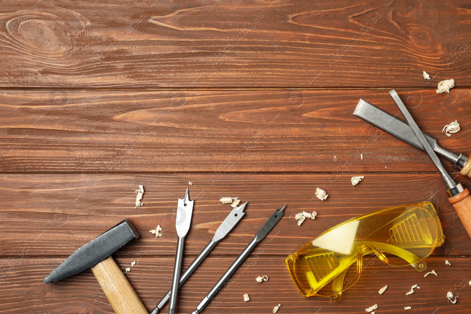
- I need the length of the hammer head. No need to be exact.
- Approximately 11 cm.
- Give an estimate of the distance between the yellow safety glasses at (361, 241) and the hammer head at (95, 250). No need to be exact.
- Approximately 26 cm.
- Estimate the physical length of the yellow safety glasses from the picture. No need to be exact.
- Approximately 16 cm.
- At what distance from the camera does the yellow safety glasses appear? No need to be exact.
- Approximately 31 cm.
